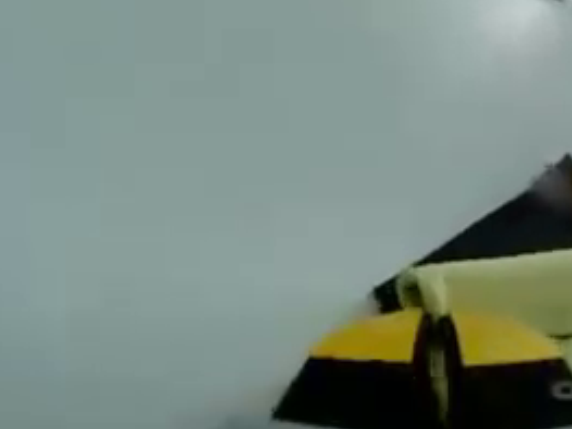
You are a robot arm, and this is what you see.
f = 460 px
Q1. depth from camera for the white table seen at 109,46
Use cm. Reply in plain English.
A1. It's roughly 16.7 centimeters from the lens.

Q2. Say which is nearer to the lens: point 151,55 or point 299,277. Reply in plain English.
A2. It looks like point 299,277 is nearer.

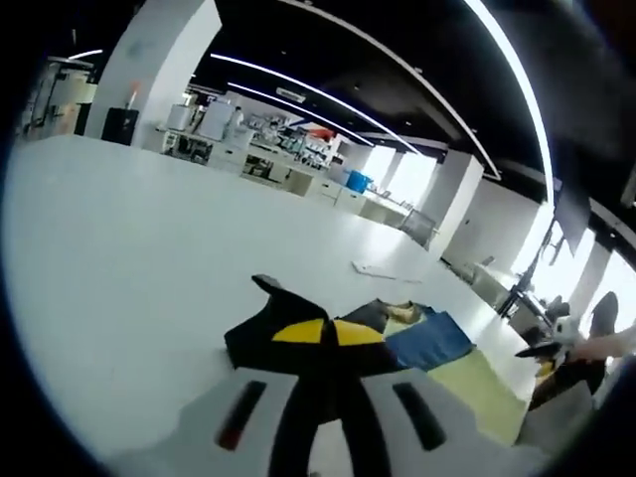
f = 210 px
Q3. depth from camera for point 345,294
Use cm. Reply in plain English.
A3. It's roughly 40.2 centimeters from the lens.

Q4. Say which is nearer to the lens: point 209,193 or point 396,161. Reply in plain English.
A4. It looks like point 209,193 is nearer.

